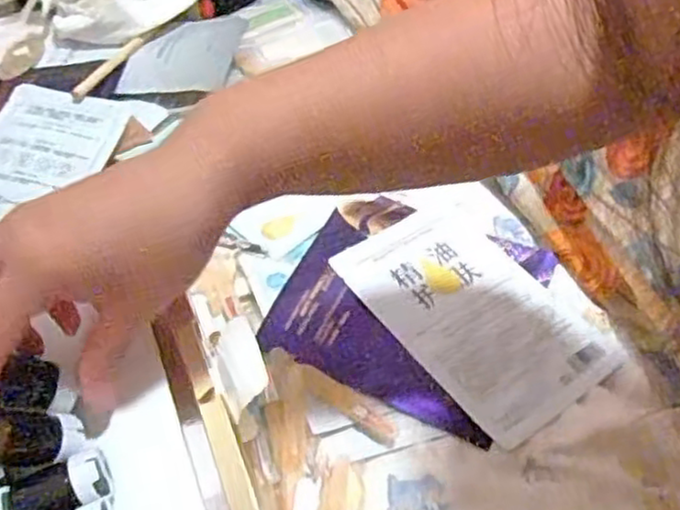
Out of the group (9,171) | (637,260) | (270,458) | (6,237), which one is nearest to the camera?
(6,237)

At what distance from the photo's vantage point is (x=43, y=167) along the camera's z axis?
20.65 inches

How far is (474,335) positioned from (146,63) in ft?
1.21

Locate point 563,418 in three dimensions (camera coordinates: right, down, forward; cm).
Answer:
(12.9, 9.5, 41.3)

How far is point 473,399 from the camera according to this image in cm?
42.0

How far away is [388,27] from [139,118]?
32.2 centimetres

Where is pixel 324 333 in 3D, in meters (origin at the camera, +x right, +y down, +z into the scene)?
(-0.010, 0.049, 0.439)

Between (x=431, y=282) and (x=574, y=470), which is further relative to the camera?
(x=431, y=282)

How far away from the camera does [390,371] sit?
0.43m

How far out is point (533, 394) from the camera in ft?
1.39

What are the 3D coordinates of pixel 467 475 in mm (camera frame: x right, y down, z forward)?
(71, 123, 394)

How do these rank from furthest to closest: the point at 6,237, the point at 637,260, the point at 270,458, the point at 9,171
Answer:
1. the point at 9,171
2. the point at 637,260
3. the point at 270,458
4. the point at 6,237

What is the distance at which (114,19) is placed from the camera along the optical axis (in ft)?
2.06

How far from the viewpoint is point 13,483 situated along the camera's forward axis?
0.27 meters

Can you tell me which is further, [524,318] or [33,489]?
[524,318]

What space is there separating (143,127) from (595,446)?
39.7cm

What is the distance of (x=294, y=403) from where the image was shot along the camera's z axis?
40.9 cm

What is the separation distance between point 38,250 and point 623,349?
35.0 centimetres

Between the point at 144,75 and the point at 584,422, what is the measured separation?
0.44 meters

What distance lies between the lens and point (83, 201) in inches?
10.63

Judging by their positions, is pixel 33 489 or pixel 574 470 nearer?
pixel 33 489

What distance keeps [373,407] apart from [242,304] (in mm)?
115

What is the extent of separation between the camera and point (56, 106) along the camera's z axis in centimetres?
55.2
